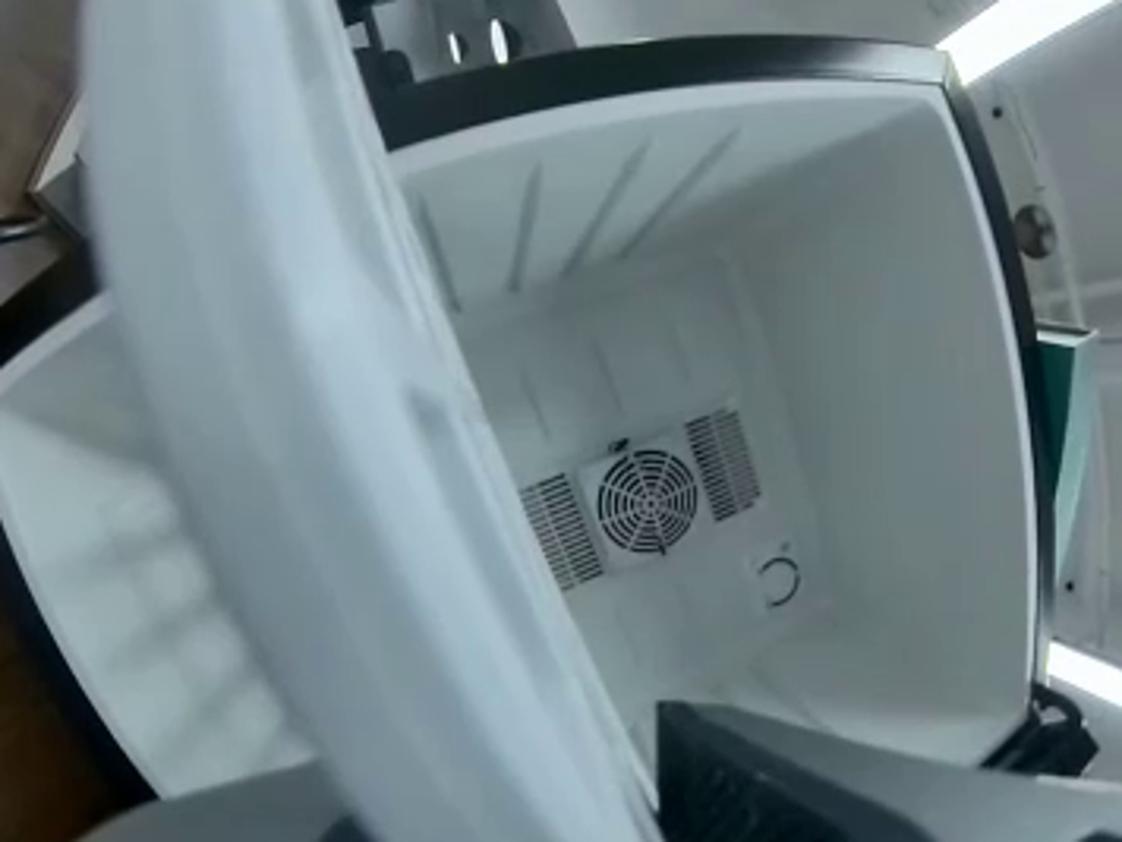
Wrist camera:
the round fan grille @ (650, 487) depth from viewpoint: 35 centimetres.
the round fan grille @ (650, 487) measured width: 8 centimetres.
